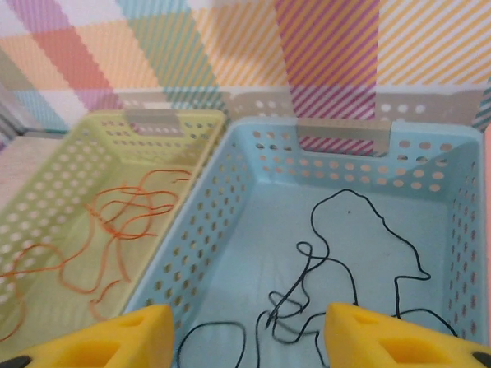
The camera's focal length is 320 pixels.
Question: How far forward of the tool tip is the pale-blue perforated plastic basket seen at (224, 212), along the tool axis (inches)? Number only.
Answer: 8.3

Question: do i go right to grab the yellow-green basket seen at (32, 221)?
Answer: no

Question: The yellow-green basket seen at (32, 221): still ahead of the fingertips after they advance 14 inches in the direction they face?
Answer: no

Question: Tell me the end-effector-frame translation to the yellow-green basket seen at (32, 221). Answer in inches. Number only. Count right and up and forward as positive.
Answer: -9.6, -4.4, 9.7

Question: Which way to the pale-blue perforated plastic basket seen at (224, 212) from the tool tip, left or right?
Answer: left

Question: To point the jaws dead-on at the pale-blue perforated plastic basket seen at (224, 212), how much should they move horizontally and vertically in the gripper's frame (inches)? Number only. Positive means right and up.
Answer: -0.8, -3.2

